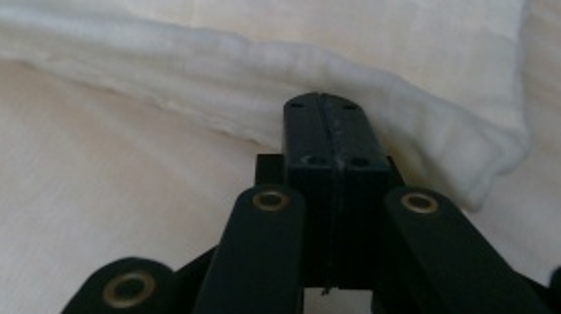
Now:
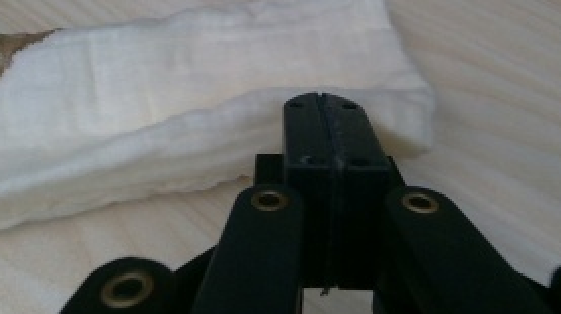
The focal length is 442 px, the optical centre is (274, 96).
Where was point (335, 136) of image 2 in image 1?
on the gripper
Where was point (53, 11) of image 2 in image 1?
out of view
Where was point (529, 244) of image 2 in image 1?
out of view
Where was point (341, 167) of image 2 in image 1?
on the gripper
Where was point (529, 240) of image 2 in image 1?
out of view
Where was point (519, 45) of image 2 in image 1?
out of view
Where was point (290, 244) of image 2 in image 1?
on the gripper
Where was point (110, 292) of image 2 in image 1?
on the gripper
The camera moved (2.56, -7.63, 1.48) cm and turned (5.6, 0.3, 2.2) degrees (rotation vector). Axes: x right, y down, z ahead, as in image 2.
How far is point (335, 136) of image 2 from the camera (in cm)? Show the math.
In image 1: it moves with the camera, so can't triangulate
Depth by eye ≈ 8.4 cm
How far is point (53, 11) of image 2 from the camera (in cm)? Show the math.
In image 1: out of view, so can't triangulate
Depth by eye ≈ 17.3 cm
